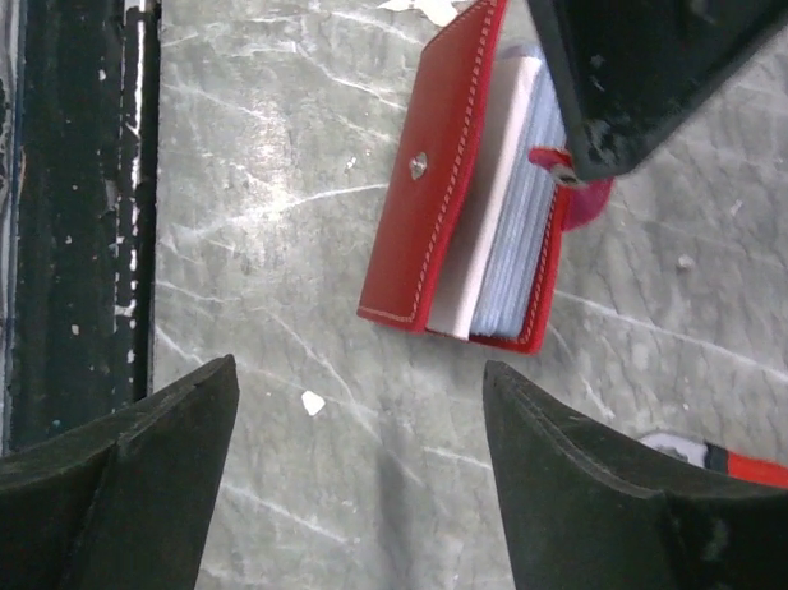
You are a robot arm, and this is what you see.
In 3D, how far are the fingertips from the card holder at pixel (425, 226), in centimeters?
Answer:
About 5.0cm.
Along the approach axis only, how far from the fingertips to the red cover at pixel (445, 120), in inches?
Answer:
2.9in.
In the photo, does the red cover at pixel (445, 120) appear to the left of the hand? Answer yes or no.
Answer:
no
